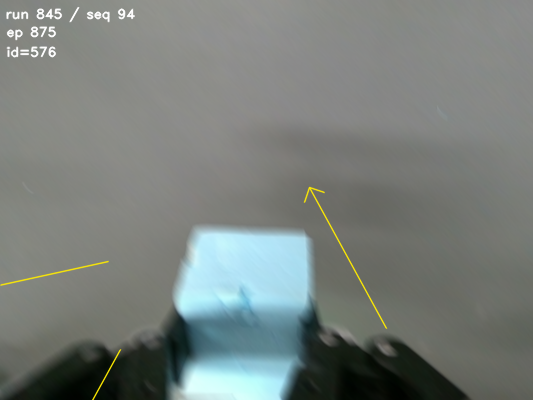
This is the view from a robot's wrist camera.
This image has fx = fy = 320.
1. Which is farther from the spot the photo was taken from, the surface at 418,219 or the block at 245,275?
the surface at 418,219
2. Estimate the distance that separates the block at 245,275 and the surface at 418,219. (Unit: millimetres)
approximately 532mm
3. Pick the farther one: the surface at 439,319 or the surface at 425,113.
the surface at 439,319
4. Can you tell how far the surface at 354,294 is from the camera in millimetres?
approximately 668mm
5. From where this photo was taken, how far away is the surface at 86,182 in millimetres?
approximately 567mm
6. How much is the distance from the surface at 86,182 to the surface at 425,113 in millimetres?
approximately 581mm
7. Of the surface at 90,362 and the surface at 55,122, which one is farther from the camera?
the surface at 55,122
